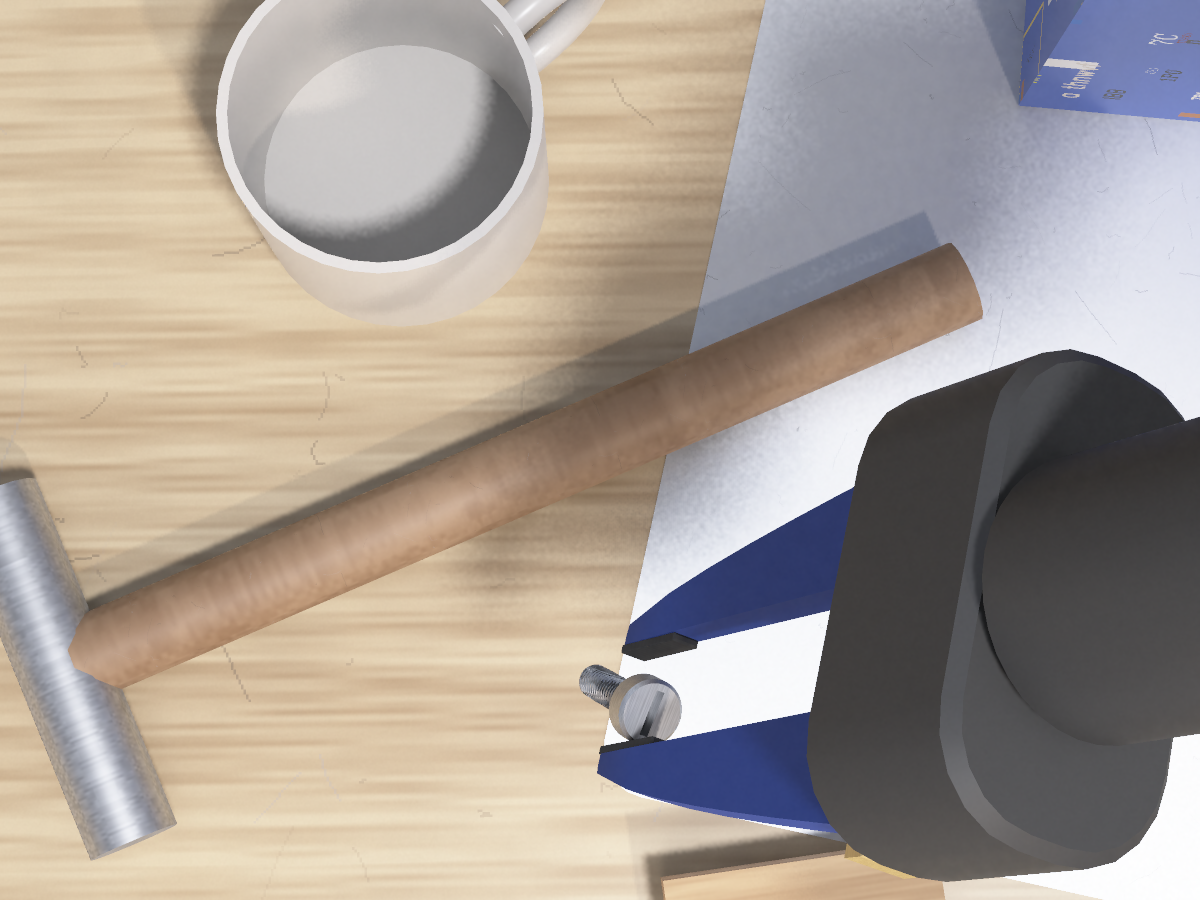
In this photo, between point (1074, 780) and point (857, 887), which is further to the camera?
point (857, 887)

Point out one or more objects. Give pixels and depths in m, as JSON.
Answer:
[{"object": "bolt", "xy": [634, 702], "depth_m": 0.589}]

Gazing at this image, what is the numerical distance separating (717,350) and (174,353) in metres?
0.164

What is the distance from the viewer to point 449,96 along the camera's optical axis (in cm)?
82.3

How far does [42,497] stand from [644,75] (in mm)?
222

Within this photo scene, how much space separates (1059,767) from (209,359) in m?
0.417

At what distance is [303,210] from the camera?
819mm

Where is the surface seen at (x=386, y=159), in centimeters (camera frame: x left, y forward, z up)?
(6.5, 82.1, 8.8)

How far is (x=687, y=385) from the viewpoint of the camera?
0.790m

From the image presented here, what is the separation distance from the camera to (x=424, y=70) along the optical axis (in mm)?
824

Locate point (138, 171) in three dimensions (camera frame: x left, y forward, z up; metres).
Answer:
(0.140, 0.824, 0.085)

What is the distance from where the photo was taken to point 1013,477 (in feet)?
1.528

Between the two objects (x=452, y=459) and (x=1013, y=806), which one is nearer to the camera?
(x=1013, y=806)

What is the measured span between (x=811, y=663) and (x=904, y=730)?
0.347m

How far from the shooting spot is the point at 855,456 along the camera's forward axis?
2.669 ft

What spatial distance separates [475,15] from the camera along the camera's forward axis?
762 mm

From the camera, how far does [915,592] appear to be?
47.0cm

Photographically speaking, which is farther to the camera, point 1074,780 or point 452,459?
point 452,459
